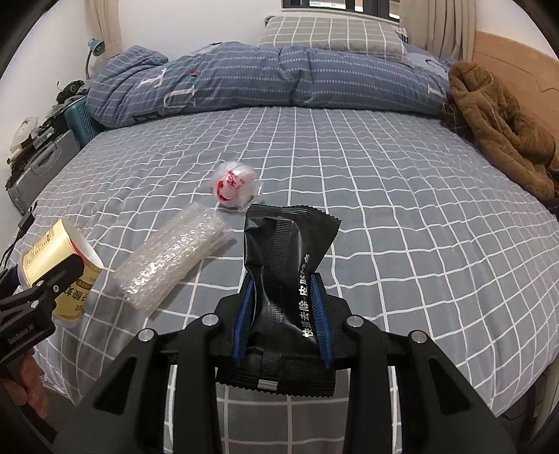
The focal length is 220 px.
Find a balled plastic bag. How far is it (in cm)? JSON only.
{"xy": [232, 186], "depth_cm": 24.7}
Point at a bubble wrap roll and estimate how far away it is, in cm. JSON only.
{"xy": [175, 258], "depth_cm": 19.6}
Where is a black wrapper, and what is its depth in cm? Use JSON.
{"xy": [287, 279], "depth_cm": 11.2}
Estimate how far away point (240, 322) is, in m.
0.076
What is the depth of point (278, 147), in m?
0.422
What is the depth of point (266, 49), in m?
0.544
